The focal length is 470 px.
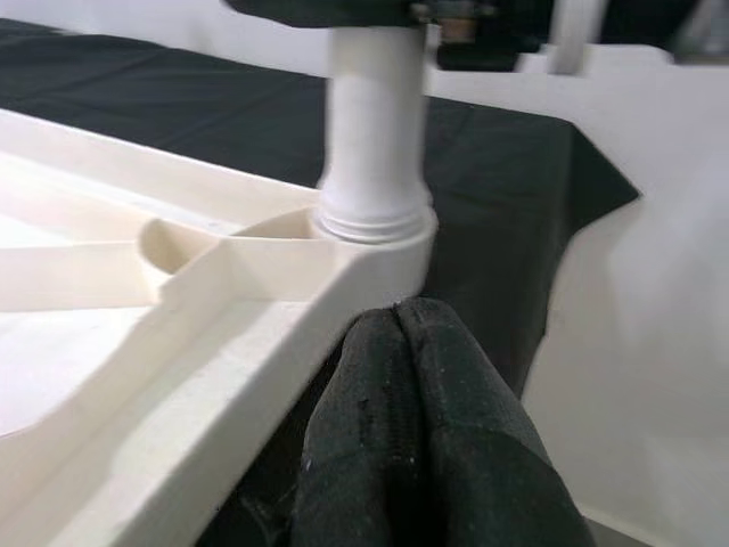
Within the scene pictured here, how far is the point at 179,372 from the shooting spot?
194mm

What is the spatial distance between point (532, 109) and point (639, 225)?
6.50 inches

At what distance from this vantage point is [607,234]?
50.5cm

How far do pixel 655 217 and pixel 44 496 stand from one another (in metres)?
0.530

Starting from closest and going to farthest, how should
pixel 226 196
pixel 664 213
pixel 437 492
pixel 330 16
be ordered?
pixel 437 492
pixel 330 16
pixel 226 196
pixel 664 213

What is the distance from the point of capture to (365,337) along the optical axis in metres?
0.080

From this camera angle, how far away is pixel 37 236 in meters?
0.268

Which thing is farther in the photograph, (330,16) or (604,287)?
(604,287)

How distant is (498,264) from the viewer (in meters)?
0.288

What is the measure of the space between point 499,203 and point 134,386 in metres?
0.274

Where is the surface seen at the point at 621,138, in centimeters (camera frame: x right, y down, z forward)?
(25.0, -13.2, 45.4)

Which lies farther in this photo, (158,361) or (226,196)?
(226,196)

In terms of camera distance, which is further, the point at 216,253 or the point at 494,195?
the point at 494,195

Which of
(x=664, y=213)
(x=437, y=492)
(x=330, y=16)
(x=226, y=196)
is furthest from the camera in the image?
(x=664, y=213)

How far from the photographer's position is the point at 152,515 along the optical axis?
132 mm

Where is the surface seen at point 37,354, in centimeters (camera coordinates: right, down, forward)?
(-14.6, 3.7, 20.4)

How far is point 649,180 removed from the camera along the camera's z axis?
0.460 m

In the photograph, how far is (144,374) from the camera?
0.190m

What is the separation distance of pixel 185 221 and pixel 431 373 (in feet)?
0.781

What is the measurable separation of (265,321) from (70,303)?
0.100 m

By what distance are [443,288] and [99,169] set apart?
0.247 metres

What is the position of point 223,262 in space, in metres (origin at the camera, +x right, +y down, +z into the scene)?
(-0.069, -0.005, 0.223)

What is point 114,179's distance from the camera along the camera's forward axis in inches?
12.25
